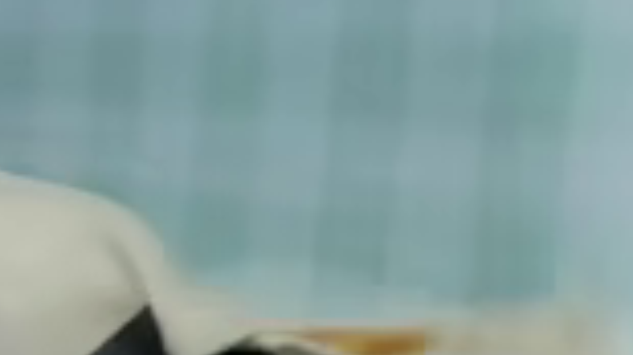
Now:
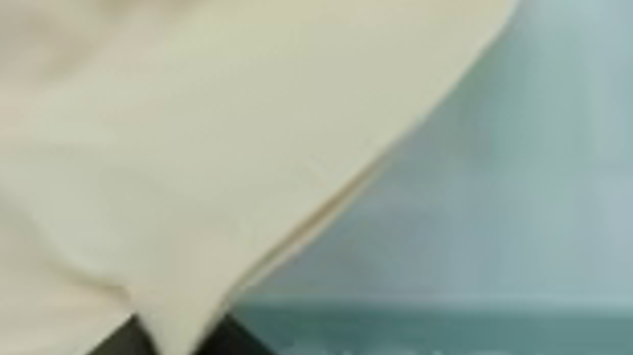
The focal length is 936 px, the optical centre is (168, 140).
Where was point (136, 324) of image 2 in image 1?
on the gripper
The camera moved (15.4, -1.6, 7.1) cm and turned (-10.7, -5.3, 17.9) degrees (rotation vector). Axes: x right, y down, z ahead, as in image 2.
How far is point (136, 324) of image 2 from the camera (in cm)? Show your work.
Match in image 1: it moves with the camera, so can't triangulate
Depth by eye ≈ 17.6 cm
